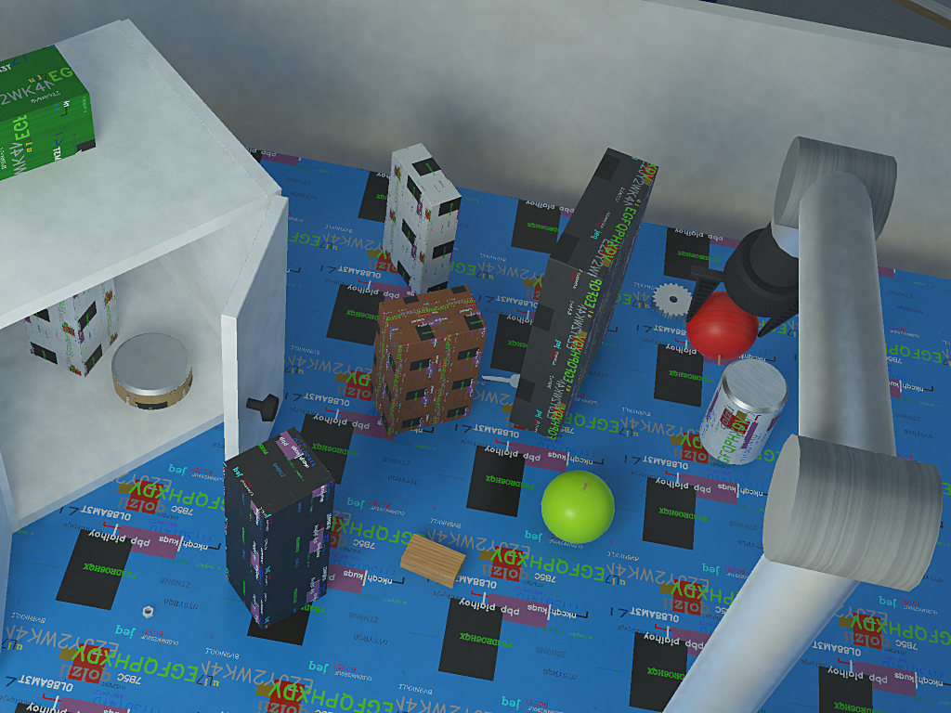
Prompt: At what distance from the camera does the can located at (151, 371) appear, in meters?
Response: 1.55 metres.

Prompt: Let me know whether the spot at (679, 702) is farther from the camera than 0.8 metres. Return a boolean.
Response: True

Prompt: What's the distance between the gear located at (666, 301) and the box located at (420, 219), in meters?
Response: 0.33 metres.

